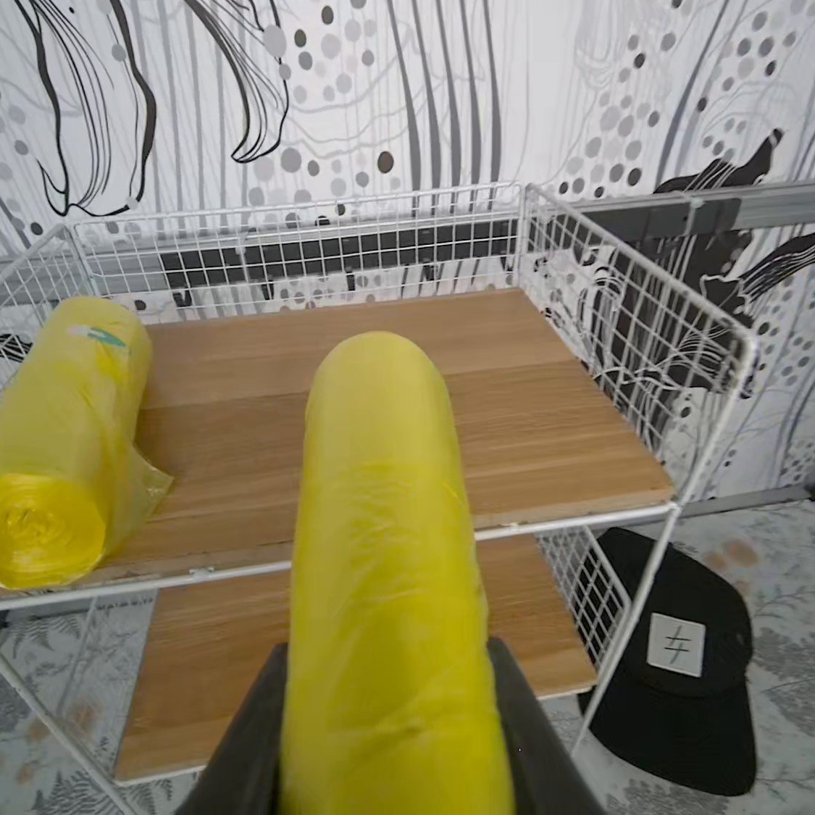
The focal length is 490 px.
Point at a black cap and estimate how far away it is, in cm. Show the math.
Location: (670, 667)
Edges: (661, 778), (740, 595)
Apparent span = √((740 − 661)² + (778 − 595)²) = 199 px
Actual span ≈ 18.7 cm
Depth = focal length × actual span ÷ apparent span = 490 × 18.7 ÷ 199 = 46.0 cm
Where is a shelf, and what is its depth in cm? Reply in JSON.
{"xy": [506, 412], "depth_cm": 24.9}
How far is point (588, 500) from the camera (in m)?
0.205
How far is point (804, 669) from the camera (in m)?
0.529
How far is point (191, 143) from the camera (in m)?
0.394
